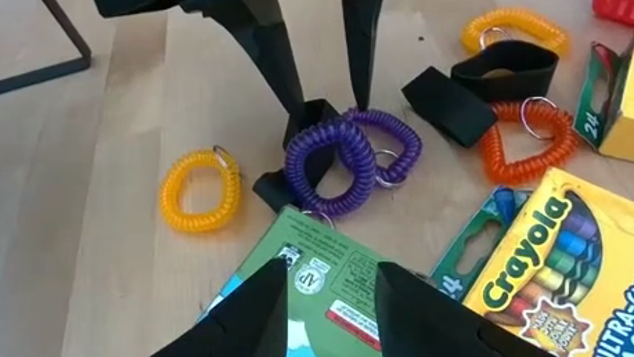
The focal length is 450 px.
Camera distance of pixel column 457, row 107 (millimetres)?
237 mm

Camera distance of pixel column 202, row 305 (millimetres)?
215 mm

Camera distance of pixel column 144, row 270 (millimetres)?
232 mm

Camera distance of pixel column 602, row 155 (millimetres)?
233 mm

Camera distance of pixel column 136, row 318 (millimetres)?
216 mm

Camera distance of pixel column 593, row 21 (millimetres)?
292 mm

